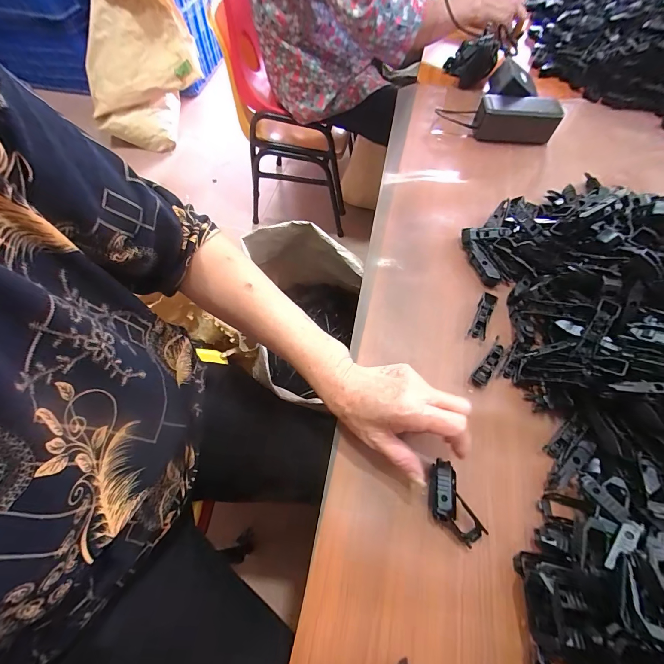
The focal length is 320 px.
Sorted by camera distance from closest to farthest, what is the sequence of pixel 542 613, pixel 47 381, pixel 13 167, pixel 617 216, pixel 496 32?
pixel 13 167
pixel 47 381
pixel 542 613
pixel 617 216
pixel 496 32

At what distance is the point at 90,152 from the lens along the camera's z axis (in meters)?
0.226

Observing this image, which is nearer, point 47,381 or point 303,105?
point 47,381

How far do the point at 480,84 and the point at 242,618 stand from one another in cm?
101.3

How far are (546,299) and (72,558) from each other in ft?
1.734

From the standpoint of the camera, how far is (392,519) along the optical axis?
0.296 metres

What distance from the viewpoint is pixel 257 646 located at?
1.182ft

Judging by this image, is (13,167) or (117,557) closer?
(13,167)

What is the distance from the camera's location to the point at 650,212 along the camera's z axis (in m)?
0.364

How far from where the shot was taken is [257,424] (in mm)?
421

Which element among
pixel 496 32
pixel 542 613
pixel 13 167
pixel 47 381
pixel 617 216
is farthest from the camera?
pixel 496 32

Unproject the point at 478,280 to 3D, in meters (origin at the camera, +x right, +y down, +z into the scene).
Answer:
(0.199, -0.070, 0.431)

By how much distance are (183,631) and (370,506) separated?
0.881 ft

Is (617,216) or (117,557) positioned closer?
(117,557)

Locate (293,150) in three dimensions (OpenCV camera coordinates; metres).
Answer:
(-0.123, -0.577, 1.007)

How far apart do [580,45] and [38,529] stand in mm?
1141

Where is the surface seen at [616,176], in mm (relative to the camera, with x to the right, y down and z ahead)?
(473, -259, 529)

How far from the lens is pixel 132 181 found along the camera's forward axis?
25.2cm

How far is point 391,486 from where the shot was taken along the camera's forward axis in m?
0.307

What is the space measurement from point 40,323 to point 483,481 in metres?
0.388

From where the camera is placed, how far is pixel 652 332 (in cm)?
30.3

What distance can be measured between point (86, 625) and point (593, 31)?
4.192 feet

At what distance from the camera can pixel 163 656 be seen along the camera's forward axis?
1.098 feet
